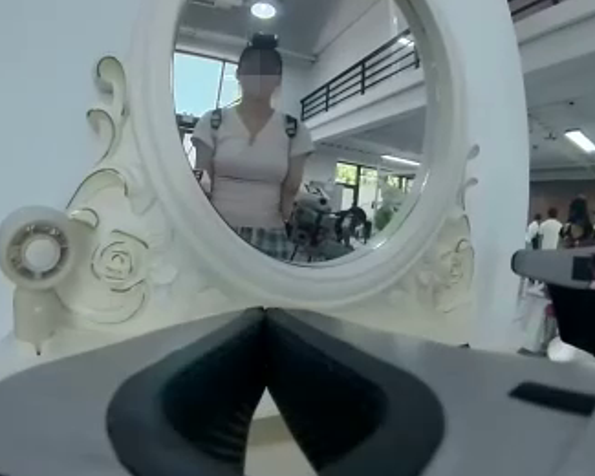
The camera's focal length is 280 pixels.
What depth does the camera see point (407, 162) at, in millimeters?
449 mm
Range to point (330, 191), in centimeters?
40.2 cm
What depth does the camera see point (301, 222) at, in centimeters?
38.9 cm
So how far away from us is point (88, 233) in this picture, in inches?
10.1 in
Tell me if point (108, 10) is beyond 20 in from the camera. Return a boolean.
false
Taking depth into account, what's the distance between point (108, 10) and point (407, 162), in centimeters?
50.9 cm
